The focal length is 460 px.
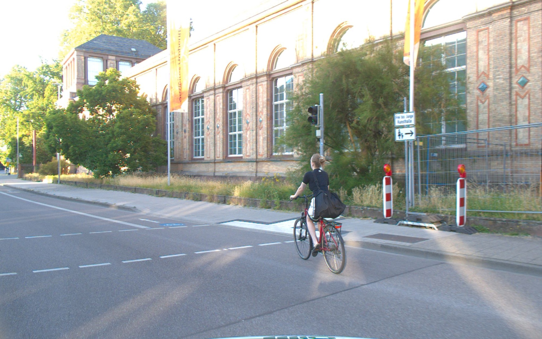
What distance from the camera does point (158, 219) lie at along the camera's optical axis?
48.4 feet

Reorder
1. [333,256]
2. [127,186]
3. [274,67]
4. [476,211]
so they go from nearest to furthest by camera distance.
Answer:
[333,256] → [476,211] → [274,67] → [127,186]

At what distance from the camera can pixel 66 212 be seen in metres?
16.6

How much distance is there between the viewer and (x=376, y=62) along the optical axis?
13.7 metres

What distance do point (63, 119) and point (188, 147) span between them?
8709mm

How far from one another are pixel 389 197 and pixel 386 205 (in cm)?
236

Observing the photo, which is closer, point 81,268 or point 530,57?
point 81,268

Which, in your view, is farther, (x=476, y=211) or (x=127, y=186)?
(x=127, y=186)

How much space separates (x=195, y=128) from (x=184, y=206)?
1657cm

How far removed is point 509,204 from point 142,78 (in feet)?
120

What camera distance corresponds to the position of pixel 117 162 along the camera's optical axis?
31.4 metres

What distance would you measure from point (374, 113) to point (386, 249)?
5776 mm

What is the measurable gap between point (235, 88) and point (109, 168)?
10.6 meters

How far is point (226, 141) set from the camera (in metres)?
30.1

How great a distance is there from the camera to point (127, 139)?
31509 millimetres

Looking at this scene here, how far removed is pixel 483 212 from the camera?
34.7ft

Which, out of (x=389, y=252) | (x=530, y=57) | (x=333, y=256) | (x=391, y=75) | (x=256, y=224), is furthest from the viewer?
(x=530, y=57)

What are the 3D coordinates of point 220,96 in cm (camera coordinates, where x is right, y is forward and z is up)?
(-369, 3045, 446)

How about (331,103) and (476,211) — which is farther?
(331,103)

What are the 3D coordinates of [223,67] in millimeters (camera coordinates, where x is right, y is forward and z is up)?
(-3450, 30115, 6247)

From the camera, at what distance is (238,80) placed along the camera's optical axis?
29327mm

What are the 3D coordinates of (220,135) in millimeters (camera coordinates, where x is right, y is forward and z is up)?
(-3668, 30449, 1990)

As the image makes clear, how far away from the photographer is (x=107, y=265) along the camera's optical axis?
7.36 meters
